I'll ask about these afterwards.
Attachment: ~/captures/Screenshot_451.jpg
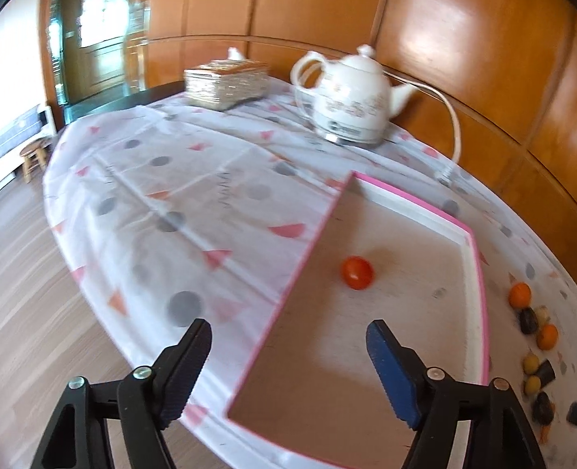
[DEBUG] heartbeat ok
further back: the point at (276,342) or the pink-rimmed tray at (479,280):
The pink-rimmed tray at (479,280).
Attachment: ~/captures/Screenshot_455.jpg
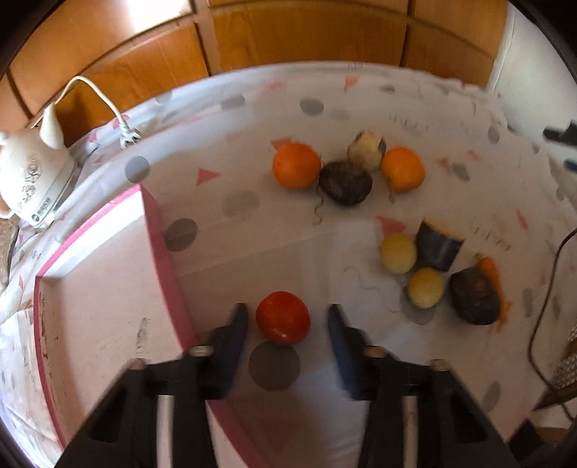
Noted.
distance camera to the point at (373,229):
160 mm.
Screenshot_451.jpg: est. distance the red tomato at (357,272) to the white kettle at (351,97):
322 mm.
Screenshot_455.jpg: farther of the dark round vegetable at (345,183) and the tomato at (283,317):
The dark round vegetable.
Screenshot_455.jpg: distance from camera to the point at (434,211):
167 mm.
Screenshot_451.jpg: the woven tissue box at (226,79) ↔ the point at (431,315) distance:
539 mm.
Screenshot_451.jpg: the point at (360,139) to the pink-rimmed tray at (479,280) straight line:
319 mm.
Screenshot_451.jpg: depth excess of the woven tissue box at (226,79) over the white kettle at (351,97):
66 mm.
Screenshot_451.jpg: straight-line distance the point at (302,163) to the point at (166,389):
338 mm.
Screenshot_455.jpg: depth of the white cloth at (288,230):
162 mm.
